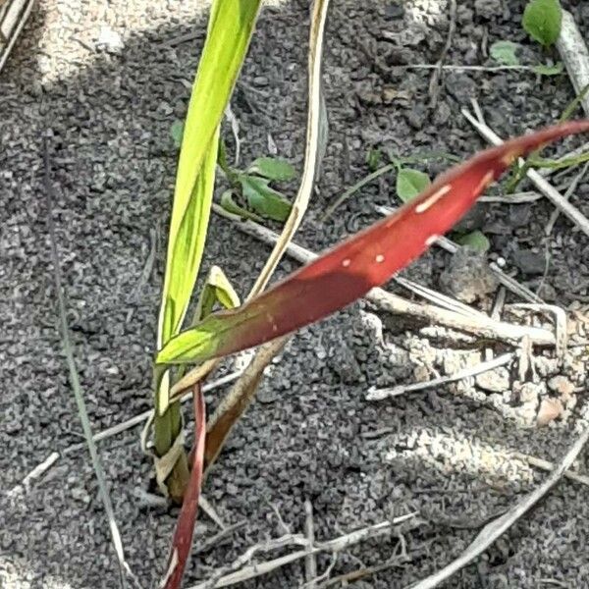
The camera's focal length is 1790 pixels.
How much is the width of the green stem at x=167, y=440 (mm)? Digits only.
7
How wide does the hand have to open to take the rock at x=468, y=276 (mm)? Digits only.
16
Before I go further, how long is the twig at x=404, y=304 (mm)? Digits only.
116
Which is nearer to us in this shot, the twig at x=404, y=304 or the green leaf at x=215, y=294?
green leaf
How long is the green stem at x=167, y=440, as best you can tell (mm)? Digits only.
38
